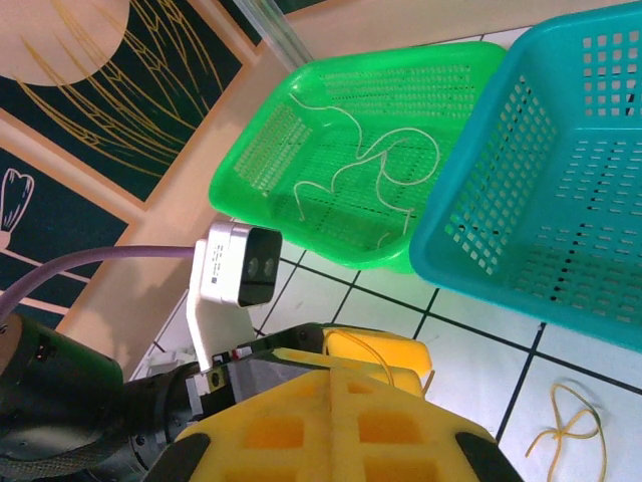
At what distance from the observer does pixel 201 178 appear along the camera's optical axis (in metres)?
0.713

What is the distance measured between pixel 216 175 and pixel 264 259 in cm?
40.8

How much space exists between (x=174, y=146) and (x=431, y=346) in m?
0.532

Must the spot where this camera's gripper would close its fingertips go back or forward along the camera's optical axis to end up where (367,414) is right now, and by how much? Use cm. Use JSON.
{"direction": "back", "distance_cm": 2.3}

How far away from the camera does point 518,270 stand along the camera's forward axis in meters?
0.353

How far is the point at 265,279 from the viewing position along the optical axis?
207mm

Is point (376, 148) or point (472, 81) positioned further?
point (376, 148)

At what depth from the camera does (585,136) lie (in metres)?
0.380

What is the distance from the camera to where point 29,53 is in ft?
1.697

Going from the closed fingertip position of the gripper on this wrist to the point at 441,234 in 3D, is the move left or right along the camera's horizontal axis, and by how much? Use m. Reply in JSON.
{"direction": "right", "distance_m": 0.093}

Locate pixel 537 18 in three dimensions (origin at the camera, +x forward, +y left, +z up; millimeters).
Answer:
(489, -270, 282)

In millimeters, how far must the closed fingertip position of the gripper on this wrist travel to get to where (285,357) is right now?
77

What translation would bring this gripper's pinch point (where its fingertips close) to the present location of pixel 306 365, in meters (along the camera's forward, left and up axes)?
(0.065, 0.008, -0.013)

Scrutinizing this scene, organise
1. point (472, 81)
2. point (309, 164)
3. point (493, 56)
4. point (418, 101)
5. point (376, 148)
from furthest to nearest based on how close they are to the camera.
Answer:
point (309, 164), point (376, 148), point (418, 101), point (472, 81), point (493, 56)

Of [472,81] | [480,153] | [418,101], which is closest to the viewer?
[480,153]

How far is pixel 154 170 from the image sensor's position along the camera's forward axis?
656 millimetres

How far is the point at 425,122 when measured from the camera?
1.641 feet

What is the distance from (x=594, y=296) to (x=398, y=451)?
325 millimetres

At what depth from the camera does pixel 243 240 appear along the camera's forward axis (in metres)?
0.190

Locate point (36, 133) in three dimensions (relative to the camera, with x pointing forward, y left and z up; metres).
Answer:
(0.539, 0.391, 0.154)

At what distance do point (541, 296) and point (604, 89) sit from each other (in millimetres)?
193

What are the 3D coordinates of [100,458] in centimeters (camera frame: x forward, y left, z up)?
(19.6, 11.0, -10.7)

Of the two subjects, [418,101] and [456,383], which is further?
[418,101]

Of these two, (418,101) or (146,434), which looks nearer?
(146,434)

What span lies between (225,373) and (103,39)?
59.1cm

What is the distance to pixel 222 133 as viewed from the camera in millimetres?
722

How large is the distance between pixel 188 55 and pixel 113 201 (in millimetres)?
269
